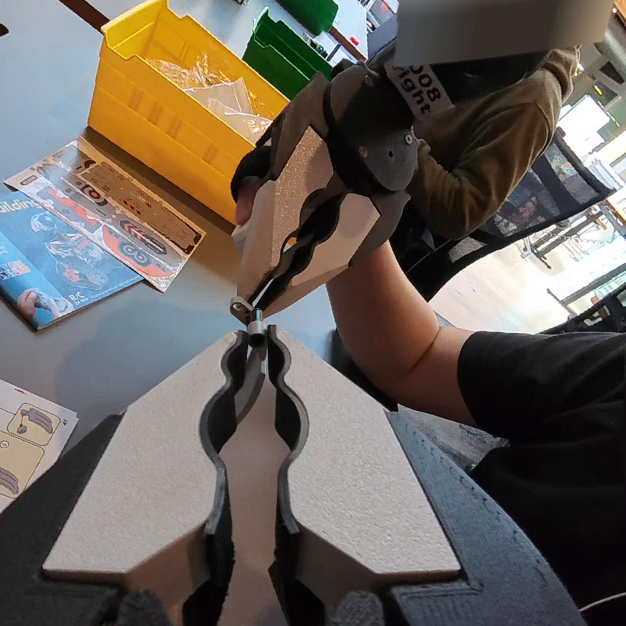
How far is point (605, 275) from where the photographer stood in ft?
15.03

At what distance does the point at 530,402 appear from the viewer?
41.1cm

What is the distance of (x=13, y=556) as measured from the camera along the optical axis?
5.6 cm

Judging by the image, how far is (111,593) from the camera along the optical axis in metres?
0.05

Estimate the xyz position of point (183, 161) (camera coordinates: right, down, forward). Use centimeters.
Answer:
(-15.5, -17.2, 51.1)

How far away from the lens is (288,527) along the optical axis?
0.219ft

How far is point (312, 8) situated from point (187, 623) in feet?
5.66

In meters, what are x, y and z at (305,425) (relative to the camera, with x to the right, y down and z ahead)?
(-0.002, 0.025, 0.090)

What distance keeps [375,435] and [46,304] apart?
0.32 metres

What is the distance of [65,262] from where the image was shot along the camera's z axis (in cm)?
35.4

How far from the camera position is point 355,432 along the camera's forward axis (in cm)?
8.9

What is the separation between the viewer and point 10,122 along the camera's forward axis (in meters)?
0.41

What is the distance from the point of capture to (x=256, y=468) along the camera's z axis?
359 mm

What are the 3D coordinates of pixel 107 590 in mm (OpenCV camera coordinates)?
(-30, 41, 54)

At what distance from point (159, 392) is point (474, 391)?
0.40 meters
